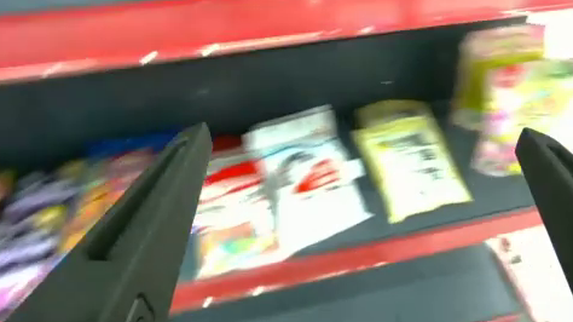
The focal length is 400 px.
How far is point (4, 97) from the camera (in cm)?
60.3
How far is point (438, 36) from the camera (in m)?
0.71
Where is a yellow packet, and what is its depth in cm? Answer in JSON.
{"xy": [403, 149], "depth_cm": 68.2}
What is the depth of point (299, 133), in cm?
67.5
